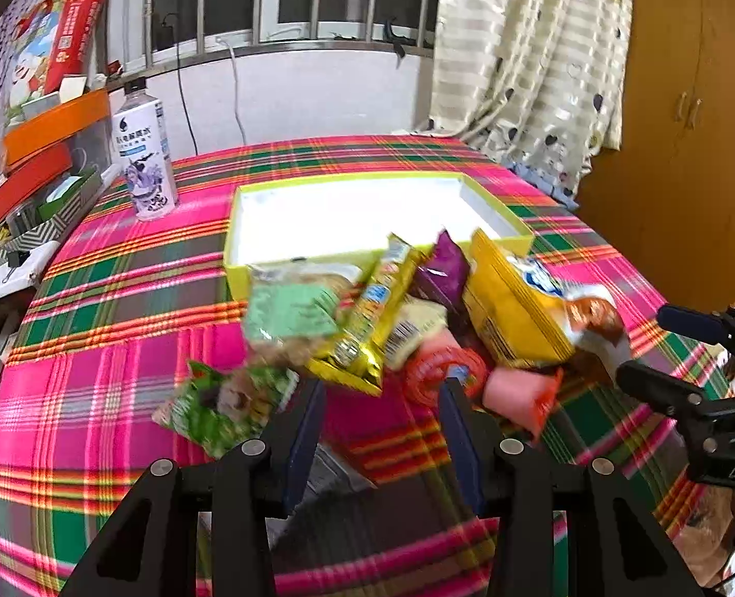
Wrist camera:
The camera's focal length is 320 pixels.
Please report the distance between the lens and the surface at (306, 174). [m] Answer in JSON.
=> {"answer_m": 0.436}
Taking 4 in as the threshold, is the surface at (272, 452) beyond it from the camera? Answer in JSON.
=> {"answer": false}
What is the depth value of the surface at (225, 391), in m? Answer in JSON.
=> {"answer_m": 0.141}
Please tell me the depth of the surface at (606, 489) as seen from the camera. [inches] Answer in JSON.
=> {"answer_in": 1.9}
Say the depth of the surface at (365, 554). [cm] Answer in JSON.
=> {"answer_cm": 11.8}
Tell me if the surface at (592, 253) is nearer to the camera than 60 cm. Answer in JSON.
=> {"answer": true}
